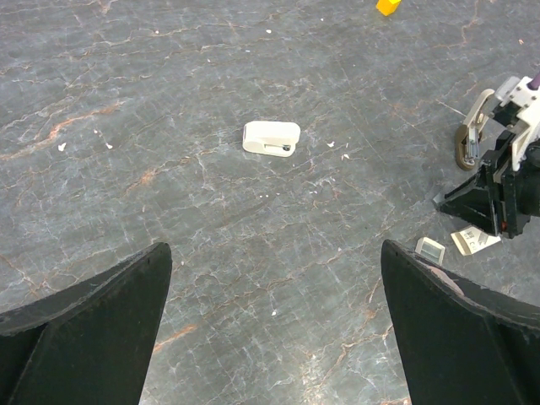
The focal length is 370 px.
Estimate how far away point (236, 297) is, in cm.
37.1
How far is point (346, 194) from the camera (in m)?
0.451
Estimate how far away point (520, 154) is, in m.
0.337
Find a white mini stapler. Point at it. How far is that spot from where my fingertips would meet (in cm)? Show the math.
Where the fingertips would meet: pixel (274, 249), depth ≈ 14.9 cm
White mini stapler: pixel (272, 137), depth ≈ 42.4 cm
Ahead = object depth - fingertip depth = 42.4 - 14.9 = 27.5 cm
Right of the fingertips ≈ -0.6 cm
Down from the fingertips ≈ -9.6 cm
Distance = √(ahead² + right² + down²) = √(27.5² + (-0.6)² + (-9.6)²) = 29.1 cm
